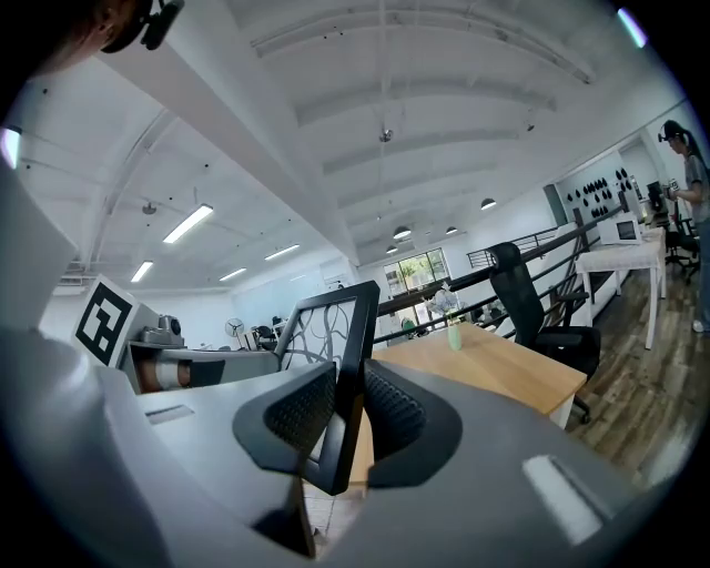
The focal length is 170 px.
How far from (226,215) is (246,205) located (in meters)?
0.61

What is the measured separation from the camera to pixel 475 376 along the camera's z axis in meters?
0.48

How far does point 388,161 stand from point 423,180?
186.1 cm

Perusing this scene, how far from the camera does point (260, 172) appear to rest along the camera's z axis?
39.92 inches

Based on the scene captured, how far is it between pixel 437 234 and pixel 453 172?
3368mm

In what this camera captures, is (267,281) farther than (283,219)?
Yes

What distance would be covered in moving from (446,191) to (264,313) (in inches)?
352.14

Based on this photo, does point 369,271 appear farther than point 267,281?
Yes

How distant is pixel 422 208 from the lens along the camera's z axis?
6.63m

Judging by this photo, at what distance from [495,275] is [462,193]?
23.566ft

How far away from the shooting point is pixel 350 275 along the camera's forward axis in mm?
6412

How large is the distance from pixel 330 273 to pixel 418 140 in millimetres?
5101

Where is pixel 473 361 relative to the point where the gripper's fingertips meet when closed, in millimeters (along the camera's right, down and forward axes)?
(519, 278, 471)

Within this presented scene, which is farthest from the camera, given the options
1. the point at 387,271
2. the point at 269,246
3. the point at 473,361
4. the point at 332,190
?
the point at 387,271

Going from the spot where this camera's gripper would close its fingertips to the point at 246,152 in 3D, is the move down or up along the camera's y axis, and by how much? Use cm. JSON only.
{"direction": "up", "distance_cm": 88.1}

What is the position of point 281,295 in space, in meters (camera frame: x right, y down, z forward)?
(-2.891, 0.525, 6.551)

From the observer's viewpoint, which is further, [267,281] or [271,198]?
[267,281]

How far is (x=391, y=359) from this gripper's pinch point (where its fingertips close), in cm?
88.7

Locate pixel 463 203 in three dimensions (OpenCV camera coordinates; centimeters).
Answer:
(506.4, -361.0, 637.1)

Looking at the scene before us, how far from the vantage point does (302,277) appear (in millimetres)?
6525

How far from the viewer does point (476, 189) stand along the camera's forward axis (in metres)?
5.57

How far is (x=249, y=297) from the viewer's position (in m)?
6.70

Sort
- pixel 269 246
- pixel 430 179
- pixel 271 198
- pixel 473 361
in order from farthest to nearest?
pixel 269 246 → pixel 430 179 → pixel 271 198 → pixel 473 361

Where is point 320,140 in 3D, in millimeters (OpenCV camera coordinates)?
(-564, -2543, 2426)

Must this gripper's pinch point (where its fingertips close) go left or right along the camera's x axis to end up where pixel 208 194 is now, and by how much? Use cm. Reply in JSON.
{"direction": "left", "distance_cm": 290.5}

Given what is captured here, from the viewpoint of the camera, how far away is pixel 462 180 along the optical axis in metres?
4.92

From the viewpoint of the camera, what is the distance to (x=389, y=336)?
1.18m
